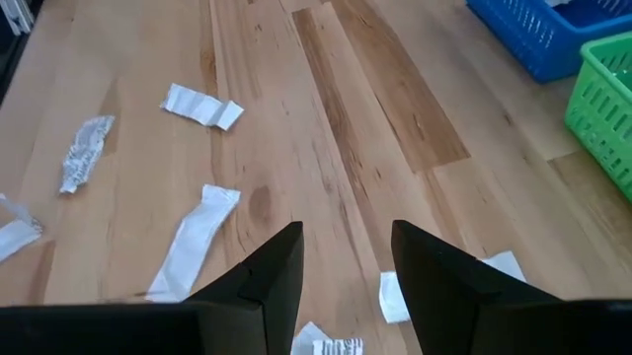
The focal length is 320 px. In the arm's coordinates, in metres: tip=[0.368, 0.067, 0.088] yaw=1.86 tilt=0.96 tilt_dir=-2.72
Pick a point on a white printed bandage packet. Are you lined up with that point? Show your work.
White printed bandage packet: at (172, 285)
Where the gripper would land if lowered straight down: (371, 297)
Offset right in the picture ≈ -0.127 m
Offset up in the picture ≈ 0.012 m
Picture right, in the arm's axes = (cos(yaw), sin(yaw)) = (cos(1.86), sin(1.86)) = (-0.285, 0.958)
Picture up, in the arm's axes = (-sin(yaw), cos(yaw)) = (-0.958, -0.285)
Move = offset right × picture right + offset up × picture up = -0.127 × (-0.285, 0.958) + 0.012 × (-0.958, -0.285) = (0.025, -0.125) m
Target = tip + move = (0.368, 0.067) + (0.025, -0.125) = (0.393, -0.058) m
Length of the move = √(0.025² + (-0.125)²) = 0.127 m
Lined up (within 0.02 m)? 0.127 ≥ 0.02, so no
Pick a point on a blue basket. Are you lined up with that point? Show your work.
Blue basket: at (543, 31)
Where the gripper would land if lowered straight down: (371, 297)
Offset right in the picture ≈ 0.135 m
Offset up in the picture ≈ 0.162 m
Picture right, in the arm's axes = (cos(yaw), sin(yaw)) = (cos(1.86), sin(1.86)) = (-0.285, 0.958)
Picture up, in the arm's axes = (-sin(yaw), cos(yaw)) = (-0.958, -0.285)
Move = offset right × picture right + offset up × picture up = 0.135 × (-0.285, 0.958) + 0.162 × (-0.958, -0.285) = (-0.194, 0.083) m
Target = tip + move = (0.368, 0.067) + (-0.194, 0.083) = (0.174, 0.150) m
Length of the move = √((-0.194)² + 0.083²) = 0.211 m
Lined up (within 0.02 m)? 0.211 ≥ 0.02, so no
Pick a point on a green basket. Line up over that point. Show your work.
Green basket: at (597, 119)
Where the gripper would land if lowered straight down: (371, 297)
Offset right in the picture ≈ 0.148 m
Offset up in the picture ≈ 0.093 m
Picture right, in the arm's axes = (cos(yaw), sin(yaw)) = (cos(1.86), sin(1.86)) = (-0.285, 0.958)
Picture up, in the arm's axes = (-sin(yaw), cos(yaw)) = (-0.958, -0.285)
Move = offset right × picture right + offset up × picture up = 0.148 × (-0.285, 0.958) + 0.093 × (-0.958, -0.285) = (-0.131, 0.115) m
Target = tip + move = (0.368, 0.067) + (-0.131, 0.115) = (0.237, 0.182) m
Length of the move = √((-0.131)² + 0.115²) = 0.174 m
Lined up before moving (within 0.02 m)? 0.174 ≥ 0.02, so no
